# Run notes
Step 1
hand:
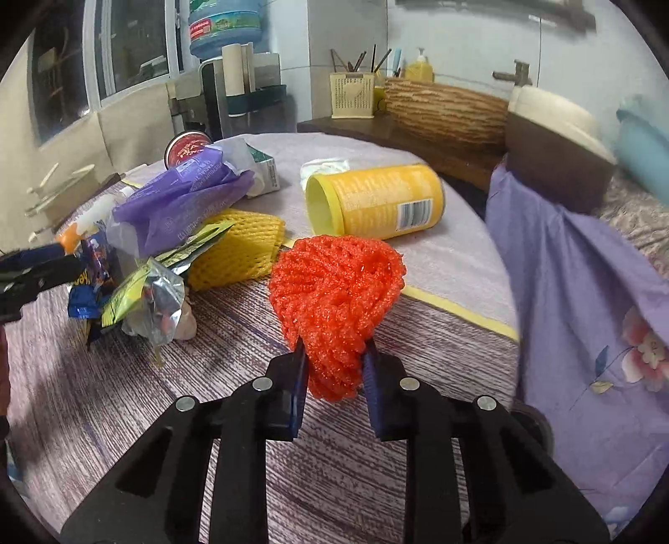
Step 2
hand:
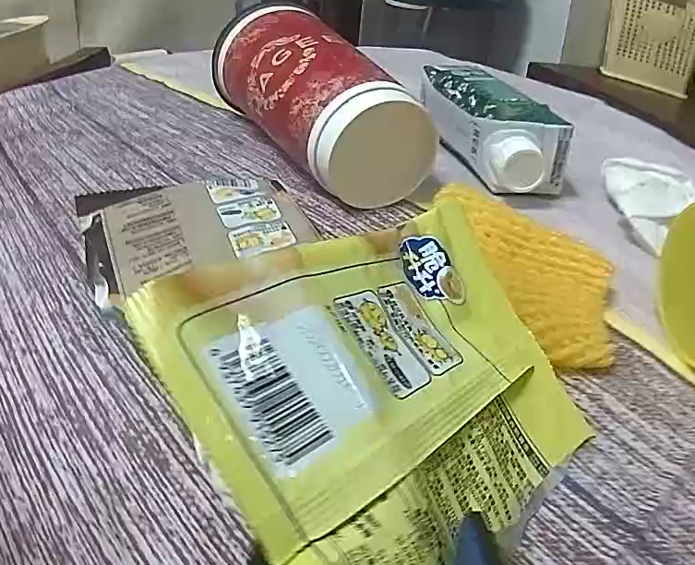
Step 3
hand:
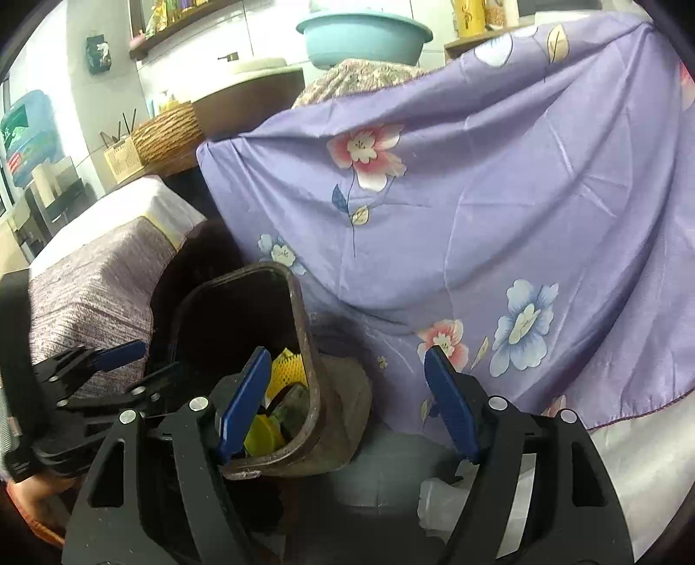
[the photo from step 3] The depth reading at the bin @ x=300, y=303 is 33.8 centimetres.
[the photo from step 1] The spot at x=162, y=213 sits 18.7 centimetres from the camera.
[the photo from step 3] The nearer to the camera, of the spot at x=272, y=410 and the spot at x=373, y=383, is the spot at x=272, y=410.
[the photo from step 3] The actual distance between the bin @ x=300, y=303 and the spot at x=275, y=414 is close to 15.8 centimetres.
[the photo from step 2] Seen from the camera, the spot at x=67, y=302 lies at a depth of 22.0 centimetres.
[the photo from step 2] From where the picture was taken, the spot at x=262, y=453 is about 9.7 centimetres away.
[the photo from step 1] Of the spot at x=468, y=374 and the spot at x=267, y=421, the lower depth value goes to the spot at x=267, y=421.
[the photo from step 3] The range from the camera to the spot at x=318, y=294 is 63.1 centimetres.
